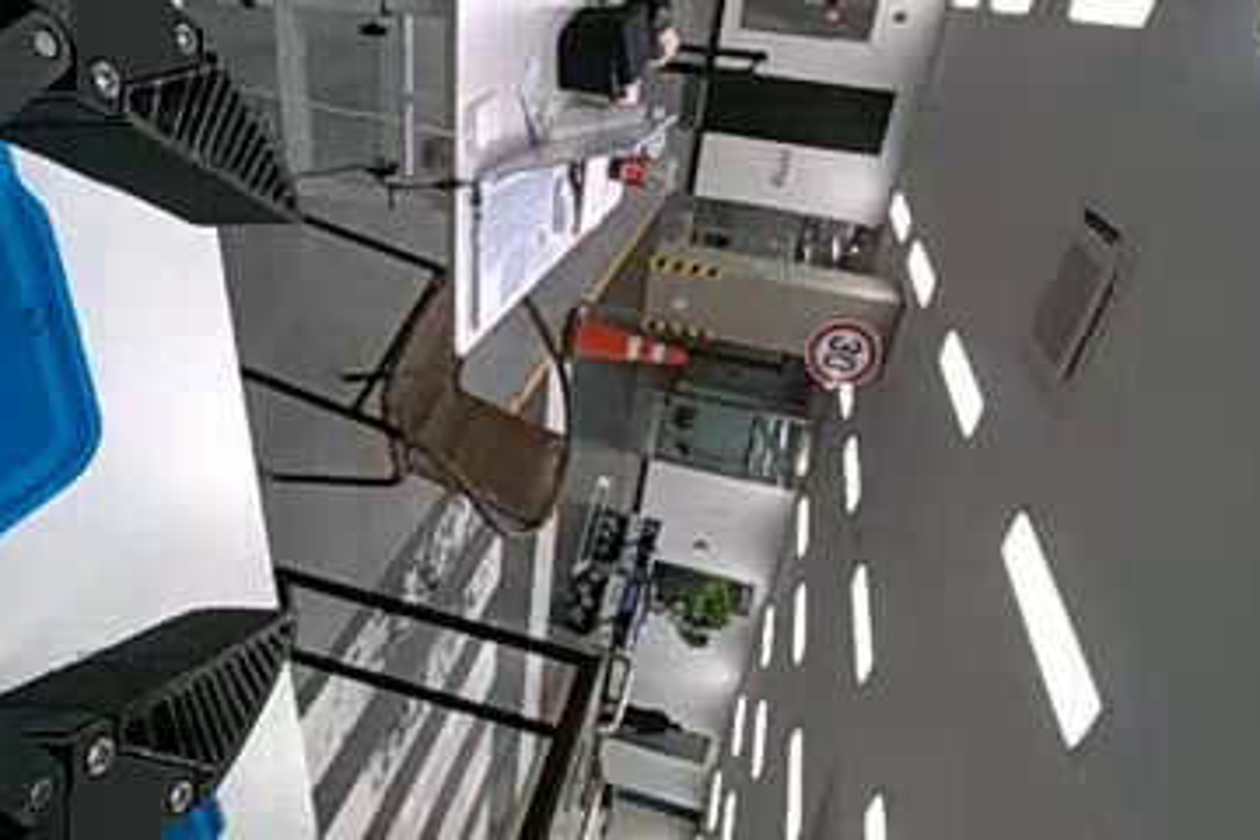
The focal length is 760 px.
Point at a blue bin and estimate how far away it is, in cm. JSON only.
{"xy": [19, 428], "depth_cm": 32.5}
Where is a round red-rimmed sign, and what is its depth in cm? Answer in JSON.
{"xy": [841, 351], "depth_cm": 490.7}
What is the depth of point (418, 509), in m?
3.144
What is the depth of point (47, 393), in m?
0.321
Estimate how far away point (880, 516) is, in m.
6.735
